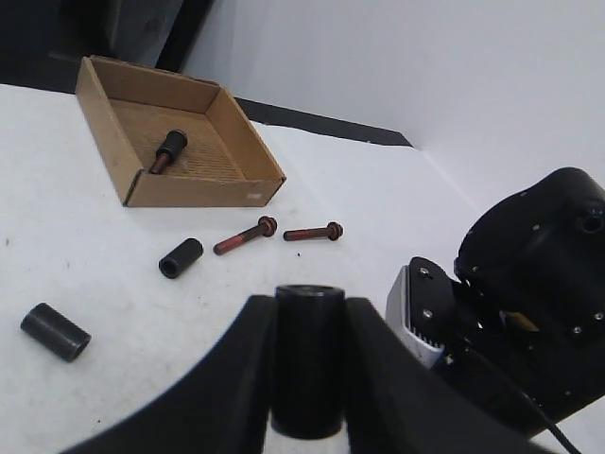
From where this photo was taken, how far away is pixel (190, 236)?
38.8 cm
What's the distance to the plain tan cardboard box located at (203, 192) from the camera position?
40.7 cm
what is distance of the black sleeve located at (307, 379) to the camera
10.6 cm
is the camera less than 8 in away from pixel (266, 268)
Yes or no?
no
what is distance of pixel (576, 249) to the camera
20.7 cm
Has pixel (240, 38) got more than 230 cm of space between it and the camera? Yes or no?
no
